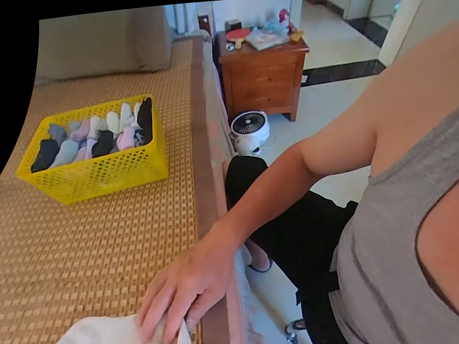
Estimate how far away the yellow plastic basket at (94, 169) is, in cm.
54.4
